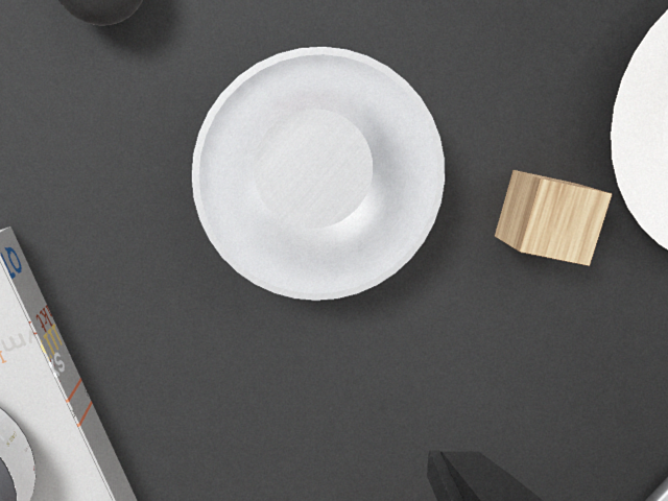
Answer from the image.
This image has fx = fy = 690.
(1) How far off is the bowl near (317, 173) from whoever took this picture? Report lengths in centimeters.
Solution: 33
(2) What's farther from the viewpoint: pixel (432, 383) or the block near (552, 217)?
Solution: pixel (432, 383)
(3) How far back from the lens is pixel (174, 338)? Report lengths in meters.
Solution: 0.34
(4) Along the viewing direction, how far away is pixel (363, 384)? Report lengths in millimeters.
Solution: 361
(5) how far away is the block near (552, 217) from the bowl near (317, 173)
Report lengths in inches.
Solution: 4
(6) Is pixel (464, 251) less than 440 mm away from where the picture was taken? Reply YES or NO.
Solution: YES
